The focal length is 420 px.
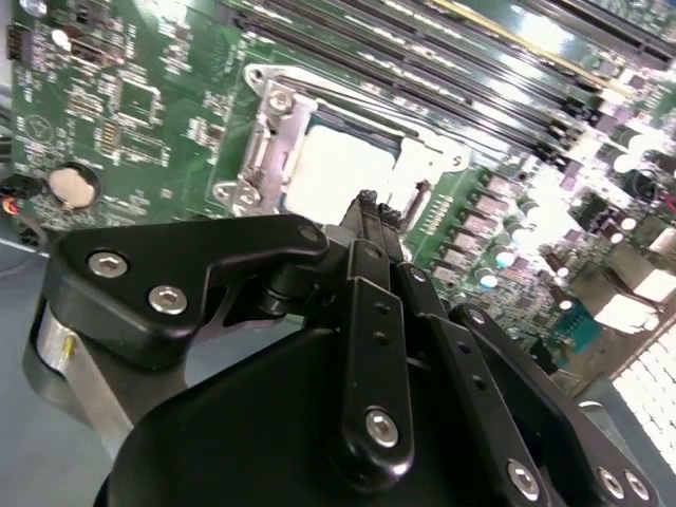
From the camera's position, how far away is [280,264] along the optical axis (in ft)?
0.337

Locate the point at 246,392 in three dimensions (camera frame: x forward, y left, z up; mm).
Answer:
(67, 14, -23)

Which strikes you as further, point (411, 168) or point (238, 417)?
point (411, 168)

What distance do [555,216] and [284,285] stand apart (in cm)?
15.5

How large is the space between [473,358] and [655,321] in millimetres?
160

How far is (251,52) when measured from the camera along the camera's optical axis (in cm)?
16.7

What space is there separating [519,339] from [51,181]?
258 mm

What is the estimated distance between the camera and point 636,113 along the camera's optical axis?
0.176 metres

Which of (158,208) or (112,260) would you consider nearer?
(112,260)

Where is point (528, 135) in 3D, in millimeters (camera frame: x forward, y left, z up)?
(180, -83, 50)

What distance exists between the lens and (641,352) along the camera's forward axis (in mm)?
198

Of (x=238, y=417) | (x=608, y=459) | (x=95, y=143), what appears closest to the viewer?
(x=238, y=417)

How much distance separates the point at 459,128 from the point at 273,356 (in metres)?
0.142

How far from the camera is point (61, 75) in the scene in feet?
0.569

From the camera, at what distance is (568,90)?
16.9cm

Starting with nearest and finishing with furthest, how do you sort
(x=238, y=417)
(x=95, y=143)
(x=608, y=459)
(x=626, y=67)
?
(x=238, y=417)
(x=608, y=459)
(x=626, y=67)
(x=95, y=143)

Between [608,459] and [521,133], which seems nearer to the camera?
[608,459]

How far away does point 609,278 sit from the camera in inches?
7.97

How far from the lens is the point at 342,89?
172 mm

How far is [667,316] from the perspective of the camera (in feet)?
0.626

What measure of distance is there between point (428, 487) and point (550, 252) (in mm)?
179

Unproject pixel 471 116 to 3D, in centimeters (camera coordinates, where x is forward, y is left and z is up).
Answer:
(17.7, -5.7, 5.7)

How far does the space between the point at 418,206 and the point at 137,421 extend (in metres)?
0.156
